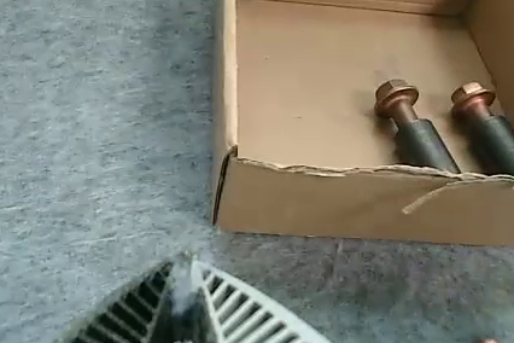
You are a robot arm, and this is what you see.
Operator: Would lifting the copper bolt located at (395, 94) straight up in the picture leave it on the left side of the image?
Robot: no
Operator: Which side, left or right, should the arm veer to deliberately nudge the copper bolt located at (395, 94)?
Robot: right
